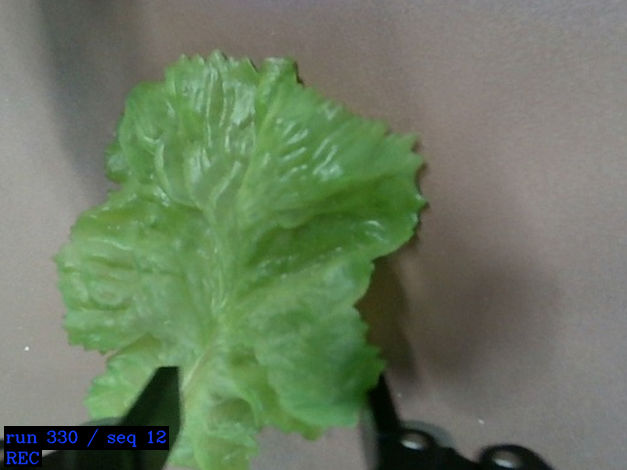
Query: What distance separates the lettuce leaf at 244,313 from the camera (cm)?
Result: 14.6 centimetres
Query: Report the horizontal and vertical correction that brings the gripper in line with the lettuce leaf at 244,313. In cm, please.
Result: 0.7 centimetres to the left; 3.2 centimetres up
